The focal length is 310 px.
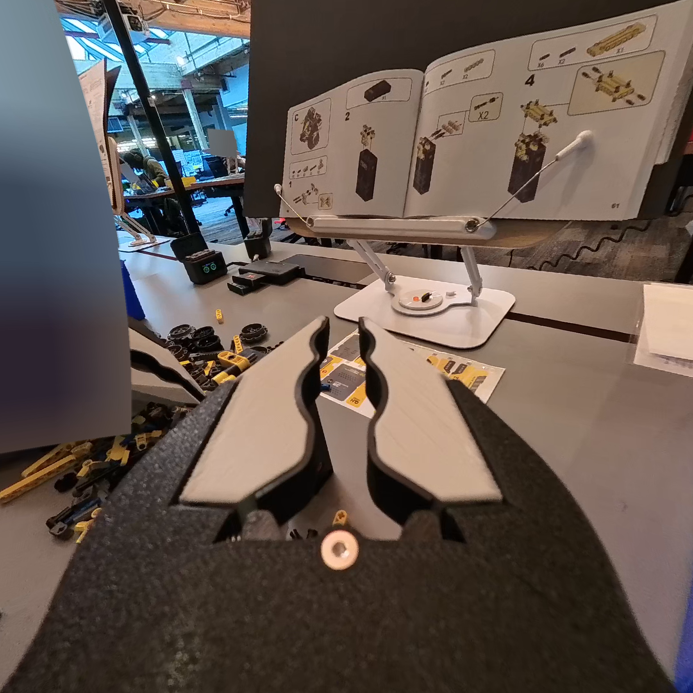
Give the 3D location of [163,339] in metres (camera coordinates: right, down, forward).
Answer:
(-0.264, -0.010, 0.454)

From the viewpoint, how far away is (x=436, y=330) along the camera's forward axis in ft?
1.298

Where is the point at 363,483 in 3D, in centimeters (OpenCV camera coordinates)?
(1.3, 10.4, 23.6)

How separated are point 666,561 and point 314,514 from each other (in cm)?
20.6

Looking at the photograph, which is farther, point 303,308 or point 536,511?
point 303,308

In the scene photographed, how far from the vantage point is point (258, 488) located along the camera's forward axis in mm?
65

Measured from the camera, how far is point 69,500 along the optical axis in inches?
10.18

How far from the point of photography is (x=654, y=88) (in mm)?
209

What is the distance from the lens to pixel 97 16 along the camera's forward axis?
4507 millimetres

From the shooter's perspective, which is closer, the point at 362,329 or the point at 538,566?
the point at 538,566

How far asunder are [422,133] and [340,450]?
295 millimetres

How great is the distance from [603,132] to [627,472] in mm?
240

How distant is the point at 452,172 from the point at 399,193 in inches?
2.13

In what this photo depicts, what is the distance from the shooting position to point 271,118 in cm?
41.6

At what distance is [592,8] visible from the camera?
0.219 m

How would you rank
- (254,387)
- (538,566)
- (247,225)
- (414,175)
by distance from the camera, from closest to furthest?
(538,566)
(254,387)
(414,175)
(247,225)

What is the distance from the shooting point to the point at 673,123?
20.7cm
